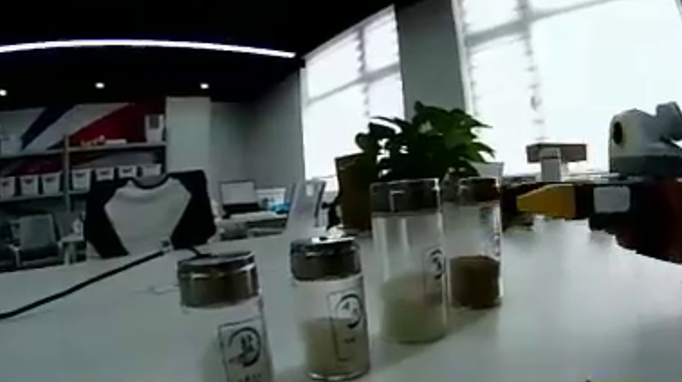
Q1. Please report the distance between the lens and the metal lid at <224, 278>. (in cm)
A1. 17.7 cm or so.

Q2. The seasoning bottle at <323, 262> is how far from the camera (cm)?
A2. The depth is 22.2 cm.

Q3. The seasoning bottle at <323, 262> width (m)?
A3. 0.040 m or so.

